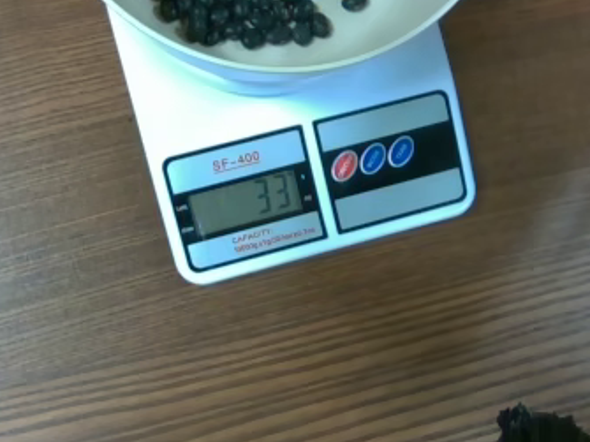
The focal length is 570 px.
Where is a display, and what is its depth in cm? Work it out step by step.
Pixel: (258, 199)
Endpoints: (194, 217), (296, 190)
Span in the image = √((296 − 194)² + (217 − 190)²) = 106 px
Real span ≈ 5.0 cm
Distance from the camera = focal length × real span ÷ span in the image = 570 × 5.0 ÷ 106 = 26.9 cm
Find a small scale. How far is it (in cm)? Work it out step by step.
Pixel: (296, 173)
Endpoints: (146, 152), (452, 72)
Span in the image = √((452 − 146)² + (152 − 72)²) = 316 px
Real span ≈ 15.1 cm
Distance from the camera = focal length × real span ÷ span in the image = 570 × 15.1 ÷ 316 = 27.2 cm
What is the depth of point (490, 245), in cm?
30.0
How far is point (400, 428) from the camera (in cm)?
29.5
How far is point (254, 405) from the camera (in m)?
0.289
